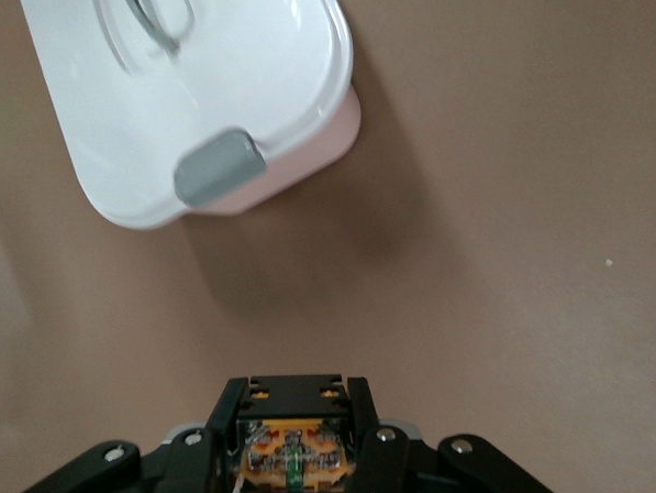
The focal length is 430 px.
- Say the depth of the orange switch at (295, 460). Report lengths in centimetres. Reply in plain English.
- The depth of the orange switch at (295, 460) is 12.5 centimetres.
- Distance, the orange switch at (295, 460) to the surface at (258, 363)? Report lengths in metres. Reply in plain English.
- The segment joining the orange switch at (295, 460) and the surface at (258, 363) has a length of 0.328 metres.
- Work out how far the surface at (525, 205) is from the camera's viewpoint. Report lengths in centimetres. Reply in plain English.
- The estimated depth of the surface at (525, 205) from the camera is 36.9 centimetres.
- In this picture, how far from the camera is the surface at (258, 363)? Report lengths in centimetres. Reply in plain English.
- The camera sees the surface at (258, 363) at a depth of 44.2 centimetres.
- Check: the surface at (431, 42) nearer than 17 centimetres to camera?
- No
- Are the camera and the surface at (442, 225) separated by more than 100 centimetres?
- No
